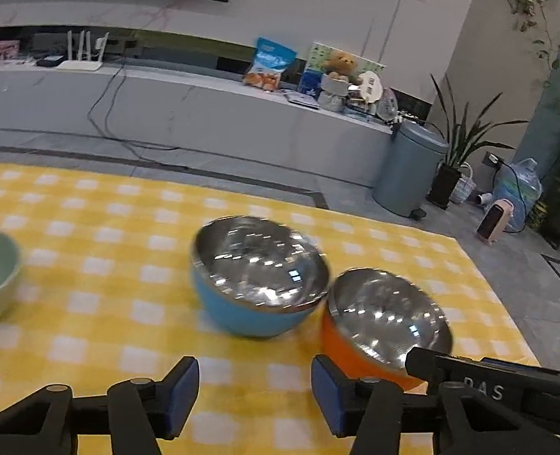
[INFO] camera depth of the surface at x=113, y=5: 4.7 feet.
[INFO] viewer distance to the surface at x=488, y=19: 5.4 feet.
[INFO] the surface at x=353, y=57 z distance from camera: 5.6 feet.
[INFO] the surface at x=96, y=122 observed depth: 4.9 feet.
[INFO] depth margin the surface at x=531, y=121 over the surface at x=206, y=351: 5.5 feet.
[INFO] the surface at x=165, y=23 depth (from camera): 5.0 feet.
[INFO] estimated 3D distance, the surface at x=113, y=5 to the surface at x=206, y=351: 5.7 feet.
